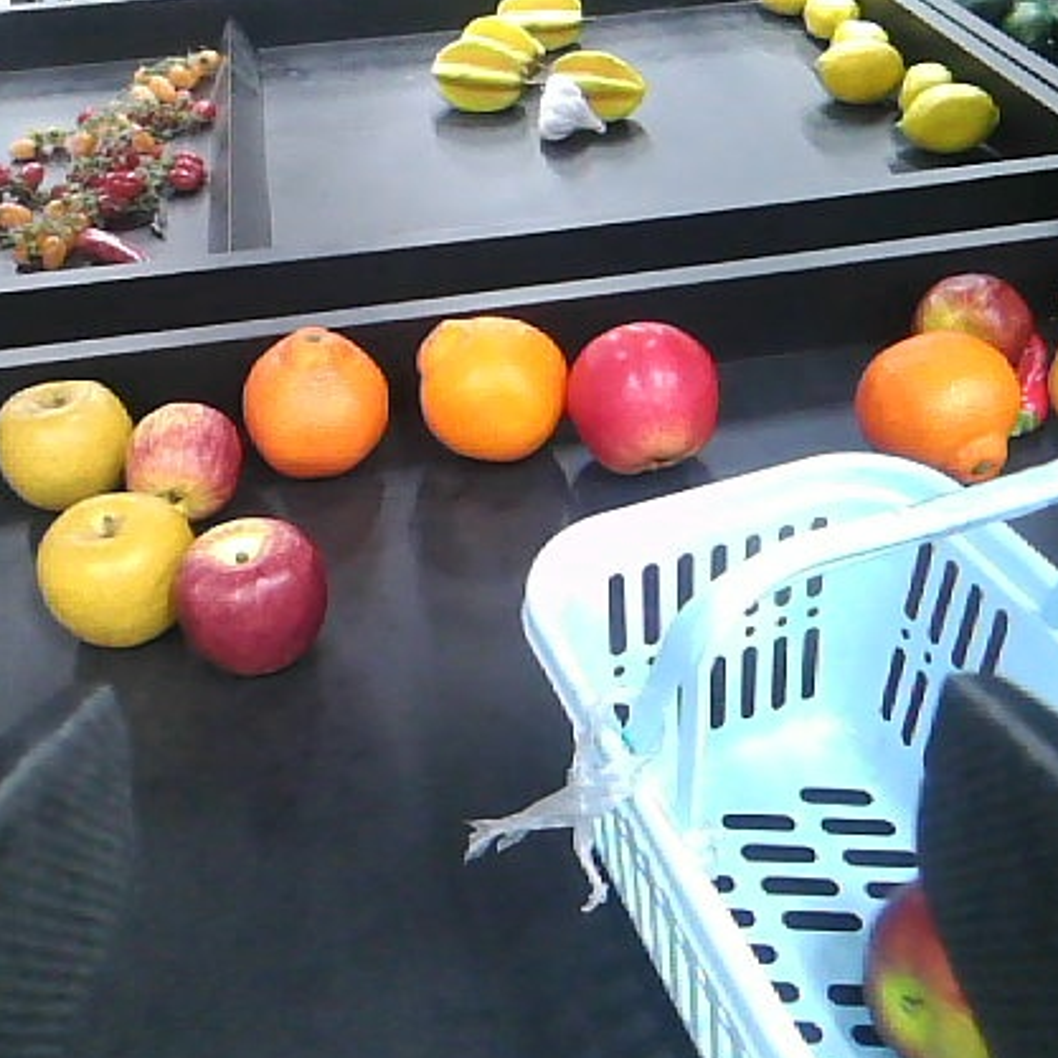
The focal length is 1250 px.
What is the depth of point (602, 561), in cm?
52.0
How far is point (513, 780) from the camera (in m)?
0.601
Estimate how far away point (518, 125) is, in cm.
127.9
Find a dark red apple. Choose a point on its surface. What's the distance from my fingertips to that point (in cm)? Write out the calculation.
Where the fingertips would meet: pixel (538, 761), depth ≈ 12.0 cm
Dark red apple: pixel (980, 305), depth ≈ 82.3 cm
Forward = object depth - fingertip depth = 82.3 - 12.0 = 70.3 cm
Right of the fingertips ≈ 28.9 cm
Down from the fingertips ≈ -12.2 cm
Straight-line distance = √(forward² + right² + down²) = √(70.3² + 28.9² + (-12.2)²) = 77.0 cm
